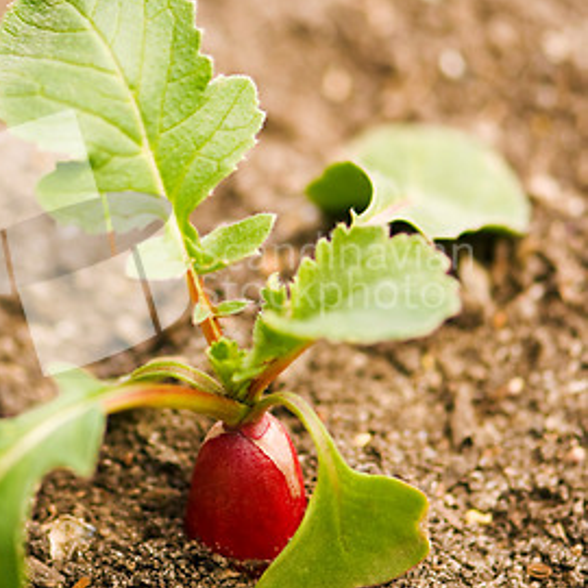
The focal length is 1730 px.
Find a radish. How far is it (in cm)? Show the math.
Pixel: (247, 491)
Opposite edges: (236, 558), (262, 414)
Size in the image = sqrt((262 - 236)**2 + (558 - 414)**2) = 146 px
True size ~ 2.4 cm
Distance = focal length * true size / size in the image = 1730 * 2.4 / 146 = 28.4 cm
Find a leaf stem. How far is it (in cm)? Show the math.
Pixel: (173, 401)
Opposite edges: (105, 395), (247, 408)
Size in the image = sqrt((247 - 105)**2 + (408 - 395)**2) = 143 px
True size ~ 2.2 cm
Distance = focal length * true size / size in the image = 1730 * 2.2 / 143 = 26.6 cm
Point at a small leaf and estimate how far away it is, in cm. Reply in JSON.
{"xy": [125, 88], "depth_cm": 28.0}
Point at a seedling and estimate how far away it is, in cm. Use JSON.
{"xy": [249, 454], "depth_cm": 27.8}
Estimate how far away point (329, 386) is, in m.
0.320
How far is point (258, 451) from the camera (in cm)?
27.9
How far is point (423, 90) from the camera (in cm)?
38.4
